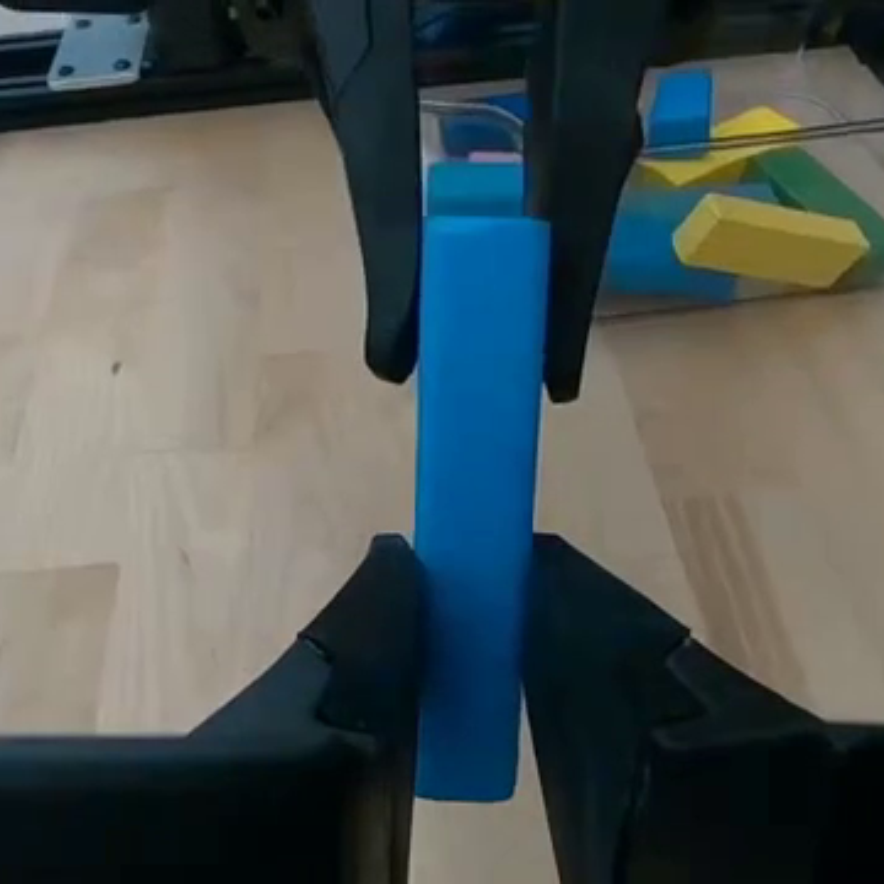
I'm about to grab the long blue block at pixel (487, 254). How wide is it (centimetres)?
1.4 centimetres
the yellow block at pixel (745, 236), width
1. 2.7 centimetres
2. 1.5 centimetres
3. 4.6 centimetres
1
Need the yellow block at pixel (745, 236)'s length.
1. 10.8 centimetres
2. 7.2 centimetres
2
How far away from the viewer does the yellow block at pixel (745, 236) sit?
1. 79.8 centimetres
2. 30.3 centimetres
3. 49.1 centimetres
2
